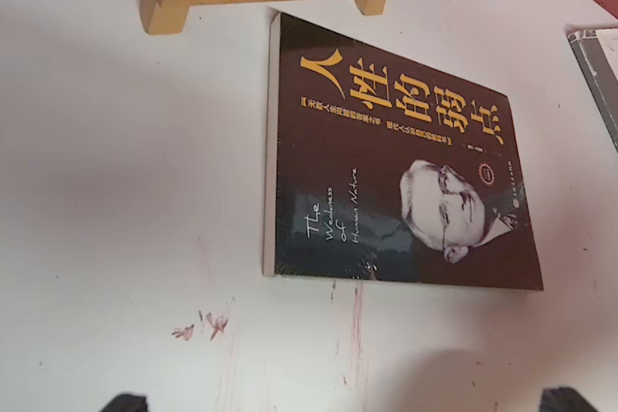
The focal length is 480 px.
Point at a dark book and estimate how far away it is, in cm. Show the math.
Pixel: (395, 198)
Edge pixels: (399, 281), (411, 61)
Apparent span = sqrt((411 - 399)^2 + (281 - 61)^2) = 220 px
True span: about 14.4 cm
Distance = focal length * true span / apparent span = 480 * 14.4 / 220 = 31.4 cm
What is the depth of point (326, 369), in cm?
24.6
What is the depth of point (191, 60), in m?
0.26
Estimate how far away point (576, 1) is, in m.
0.57
